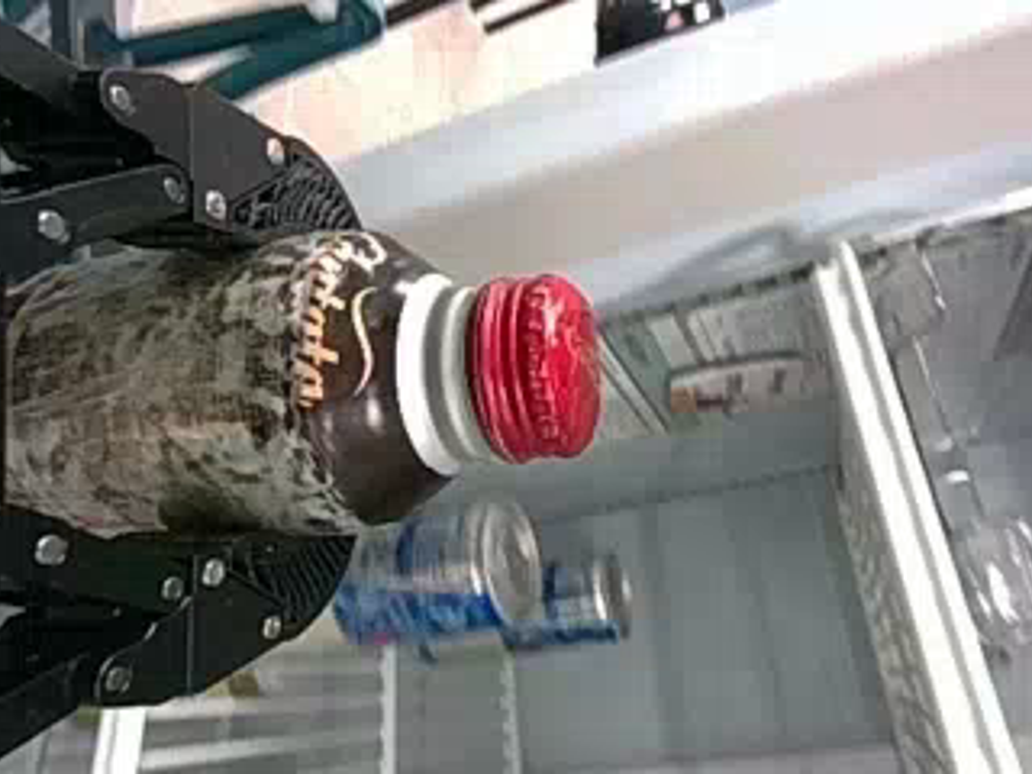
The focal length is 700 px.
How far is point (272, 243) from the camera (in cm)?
14.4
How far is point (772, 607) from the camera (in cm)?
52.2
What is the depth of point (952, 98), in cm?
20.8
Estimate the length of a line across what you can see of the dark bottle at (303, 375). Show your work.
Actual size ≈ 6.0 cm
Edges: (303, 237), (303, 530)
Size in pixels = 530 − 237 = 293 px
